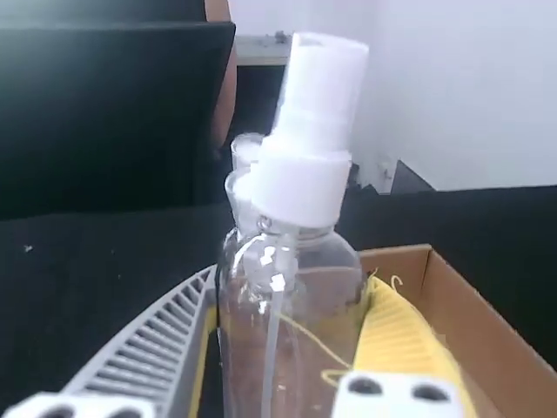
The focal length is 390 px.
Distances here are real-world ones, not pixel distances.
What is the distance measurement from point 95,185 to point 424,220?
1.640ft

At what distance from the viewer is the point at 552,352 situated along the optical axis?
0.923 feet

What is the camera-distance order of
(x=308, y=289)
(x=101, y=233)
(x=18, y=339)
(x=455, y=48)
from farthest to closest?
(x=455, y=48) → (x=101, y=233) → (x=18, y=339) → (x=308, y=289)

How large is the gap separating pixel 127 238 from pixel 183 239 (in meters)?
0.054

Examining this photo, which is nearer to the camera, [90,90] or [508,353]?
[508,353]

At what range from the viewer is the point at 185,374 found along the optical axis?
8.8cm

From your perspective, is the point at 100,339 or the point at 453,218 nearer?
the point at 100,339

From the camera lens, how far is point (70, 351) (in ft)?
0.873

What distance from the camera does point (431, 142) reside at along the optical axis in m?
1.151

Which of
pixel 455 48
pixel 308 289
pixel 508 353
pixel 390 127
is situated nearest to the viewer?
pixel 308 289

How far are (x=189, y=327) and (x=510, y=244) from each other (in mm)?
407

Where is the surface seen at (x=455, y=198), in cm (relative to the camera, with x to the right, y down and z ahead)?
(23.2, -0.6, 49.0)

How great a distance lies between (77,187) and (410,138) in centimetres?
98.4

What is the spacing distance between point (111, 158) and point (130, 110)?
0.296 ft

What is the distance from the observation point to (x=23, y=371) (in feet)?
0.823

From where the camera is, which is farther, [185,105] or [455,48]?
[455,48]

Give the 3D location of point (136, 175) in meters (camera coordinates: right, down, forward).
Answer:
(-0.217, -0.047, 0.653)

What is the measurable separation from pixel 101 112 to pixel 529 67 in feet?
2.714

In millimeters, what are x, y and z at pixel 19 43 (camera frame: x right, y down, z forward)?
(-315, -204, 500)

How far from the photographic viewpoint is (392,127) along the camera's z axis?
133.7cm

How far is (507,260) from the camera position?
380mm

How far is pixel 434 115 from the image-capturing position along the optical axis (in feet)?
3.660

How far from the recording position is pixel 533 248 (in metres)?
0.401
